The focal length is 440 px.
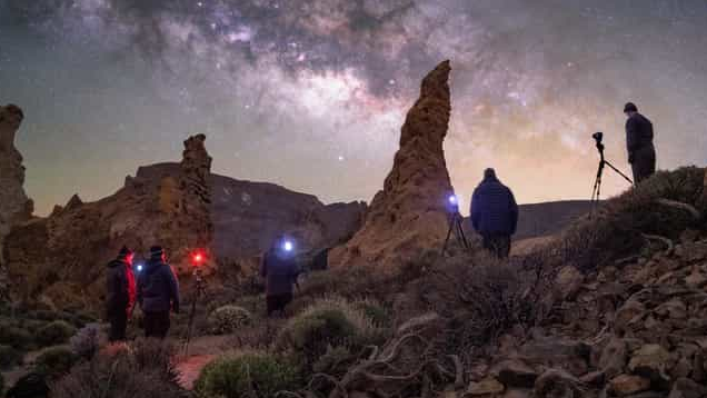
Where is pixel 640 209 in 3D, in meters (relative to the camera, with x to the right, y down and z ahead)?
(4.02, 0.15, 6.15)

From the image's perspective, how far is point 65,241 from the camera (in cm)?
3223

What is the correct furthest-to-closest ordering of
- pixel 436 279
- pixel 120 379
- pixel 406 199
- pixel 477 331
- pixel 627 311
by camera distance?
1. pixel 406 199
2. pixel 436 279
3. pixel 120 379
4. pixel 477 331
5. pixel 627 311

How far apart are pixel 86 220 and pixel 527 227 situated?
55.3 m

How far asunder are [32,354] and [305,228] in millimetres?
28090

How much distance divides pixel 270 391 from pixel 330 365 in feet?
2.38

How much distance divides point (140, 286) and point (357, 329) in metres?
5.31

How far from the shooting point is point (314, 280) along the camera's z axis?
48.0 ft

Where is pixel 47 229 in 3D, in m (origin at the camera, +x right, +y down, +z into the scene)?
(-23.90, 2.38, 34.58)

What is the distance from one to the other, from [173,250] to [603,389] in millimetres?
28082

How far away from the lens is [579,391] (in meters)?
2.48

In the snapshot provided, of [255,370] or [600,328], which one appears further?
[255,370]

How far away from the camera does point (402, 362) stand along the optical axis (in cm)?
434

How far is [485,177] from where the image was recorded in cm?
896

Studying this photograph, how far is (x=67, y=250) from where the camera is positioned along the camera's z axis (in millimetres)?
31853

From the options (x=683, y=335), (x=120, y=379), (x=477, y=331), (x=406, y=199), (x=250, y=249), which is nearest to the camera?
(x=683, y=335)

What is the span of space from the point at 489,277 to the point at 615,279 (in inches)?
51.7

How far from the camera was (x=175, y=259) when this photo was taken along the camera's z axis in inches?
1070

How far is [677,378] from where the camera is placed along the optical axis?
7.66ft

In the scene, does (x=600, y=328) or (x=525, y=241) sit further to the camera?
(x=525, y=241)

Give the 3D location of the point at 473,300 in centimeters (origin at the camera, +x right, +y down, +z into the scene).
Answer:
(127, 108, 469)

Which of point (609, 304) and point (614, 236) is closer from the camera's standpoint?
point (609, 304)

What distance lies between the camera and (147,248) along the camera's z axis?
28.4 metres
